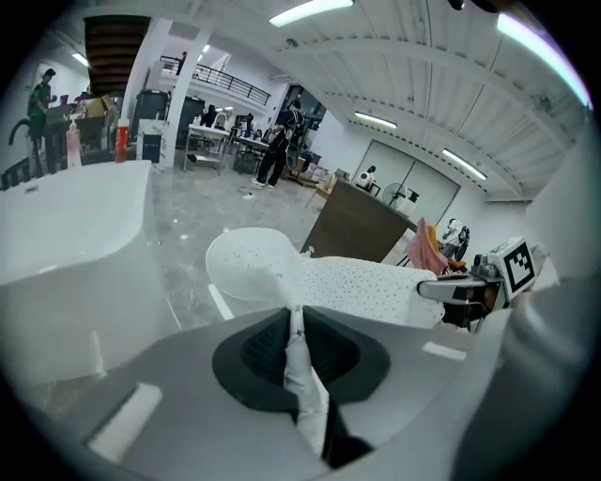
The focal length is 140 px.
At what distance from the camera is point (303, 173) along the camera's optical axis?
5.14m

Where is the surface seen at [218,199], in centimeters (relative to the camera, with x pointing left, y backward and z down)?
(98.0, -161.7, -46.5)

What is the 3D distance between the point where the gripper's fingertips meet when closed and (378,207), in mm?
723

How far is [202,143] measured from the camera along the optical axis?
2.43 metres

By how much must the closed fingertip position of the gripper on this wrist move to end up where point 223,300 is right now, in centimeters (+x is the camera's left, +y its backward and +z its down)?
(42.3, -59.8, 30.8)

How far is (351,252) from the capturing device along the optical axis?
0.80 metres

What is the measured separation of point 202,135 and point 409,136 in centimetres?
548.1

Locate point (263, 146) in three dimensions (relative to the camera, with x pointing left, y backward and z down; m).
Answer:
(0.707, -2.700, -1.952)

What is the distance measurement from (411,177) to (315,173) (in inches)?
136.71

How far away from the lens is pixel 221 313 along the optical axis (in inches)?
25.31

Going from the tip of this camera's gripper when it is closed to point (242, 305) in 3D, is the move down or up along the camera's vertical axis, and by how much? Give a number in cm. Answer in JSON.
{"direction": "down", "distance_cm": 34.3}

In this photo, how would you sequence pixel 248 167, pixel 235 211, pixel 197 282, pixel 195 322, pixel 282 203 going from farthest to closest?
pixel 248 167 > pixel 282 203 > pixel 235 211 > pixel 197 282 > pixel 195 322

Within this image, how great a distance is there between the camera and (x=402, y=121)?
103.07 inches

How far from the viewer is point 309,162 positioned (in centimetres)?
520.5

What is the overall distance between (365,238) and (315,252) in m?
0.35

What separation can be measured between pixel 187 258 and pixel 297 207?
75.38 inches

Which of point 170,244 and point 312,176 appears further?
point 312,176

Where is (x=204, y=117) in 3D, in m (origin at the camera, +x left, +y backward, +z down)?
(2.315, -2.535, -2.993)

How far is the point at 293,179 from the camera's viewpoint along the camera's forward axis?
174.31 inches

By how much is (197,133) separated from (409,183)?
598.9cm

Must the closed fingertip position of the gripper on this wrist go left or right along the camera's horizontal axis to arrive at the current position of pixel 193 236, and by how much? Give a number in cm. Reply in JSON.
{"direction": "left", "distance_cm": 82.9}

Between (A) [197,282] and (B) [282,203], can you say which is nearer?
(A) [197,282]

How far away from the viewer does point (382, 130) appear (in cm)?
375.8

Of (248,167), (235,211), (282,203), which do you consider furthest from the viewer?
(248,167)

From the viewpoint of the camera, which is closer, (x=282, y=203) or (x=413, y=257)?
(x=413, y=257)

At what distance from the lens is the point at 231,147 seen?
3.29 meters

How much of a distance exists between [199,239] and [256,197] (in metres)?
1.29
